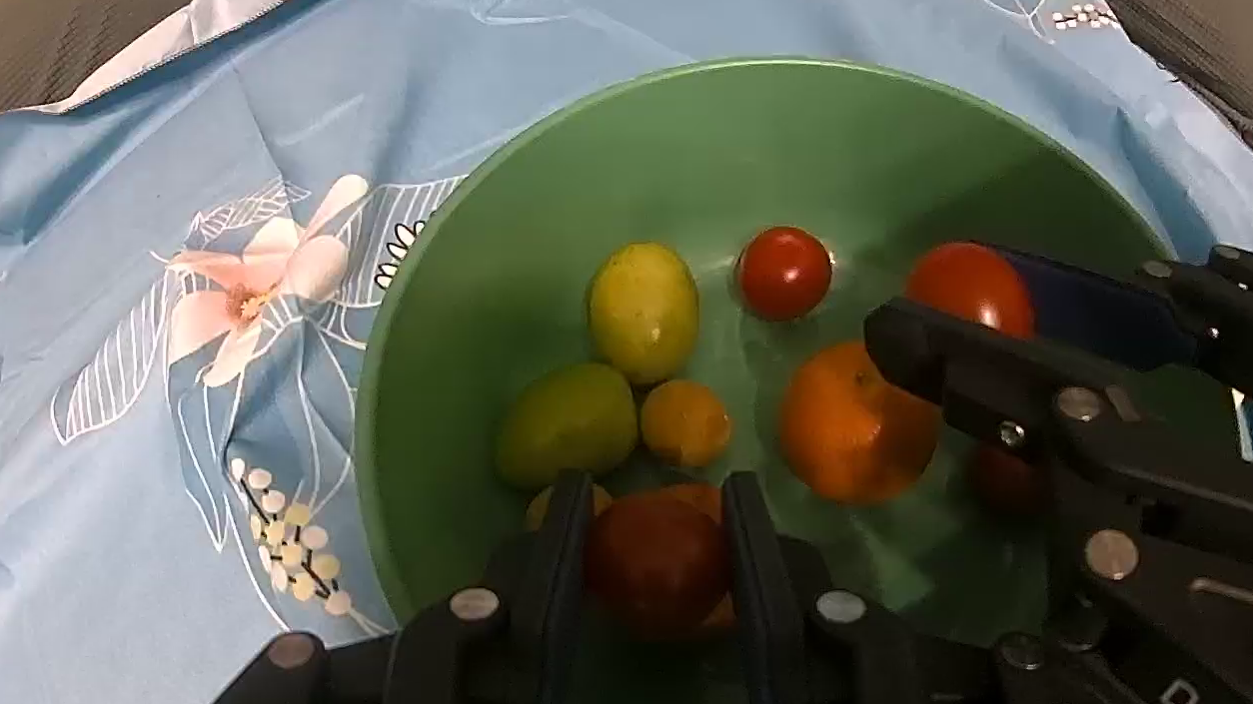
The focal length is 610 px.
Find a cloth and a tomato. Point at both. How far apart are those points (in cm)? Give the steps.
Cloth: pixel (441, 41), depth ≈ 30.2 cm
Tomato: pixel (785, 267), depth ≈ 19.7 cm
Gap in the image plane ≈ 22.0 cm
Depth gap = 30.2 - 19.7 = 10.5 cm
Total distance = √(gap in the image plane² + depth gap²) = √(22.0² + 10.5²) = 24.4 cm
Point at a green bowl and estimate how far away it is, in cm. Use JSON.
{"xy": [885, 163], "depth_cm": 19.0}
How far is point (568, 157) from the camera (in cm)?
16.9
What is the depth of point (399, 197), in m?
0.244
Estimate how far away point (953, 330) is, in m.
0.099
